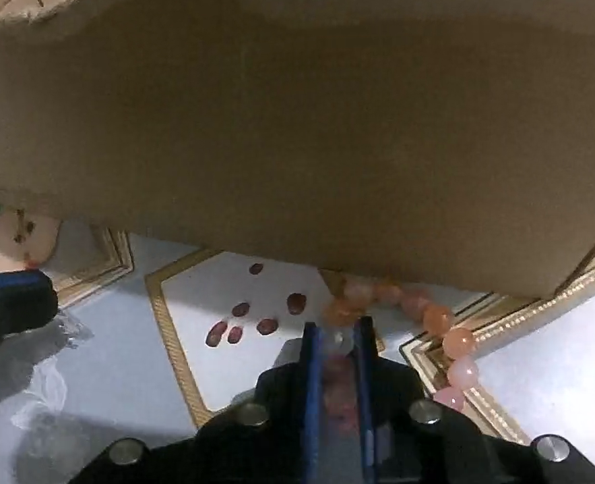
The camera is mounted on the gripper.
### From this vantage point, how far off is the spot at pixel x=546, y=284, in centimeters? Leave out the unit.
11.3

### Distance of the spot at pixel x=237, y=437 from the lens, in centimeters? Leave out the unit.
7.3

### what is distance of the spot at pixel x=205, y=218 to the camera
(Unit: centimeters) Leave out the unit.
13.6

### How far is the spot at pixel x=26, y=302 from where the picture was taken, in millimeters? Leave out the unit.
112

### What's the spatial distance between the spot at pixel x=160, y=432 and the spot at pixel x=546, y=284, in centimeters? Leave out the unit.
13.5

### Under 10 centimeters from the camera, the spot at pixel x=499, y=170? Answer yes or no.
yes

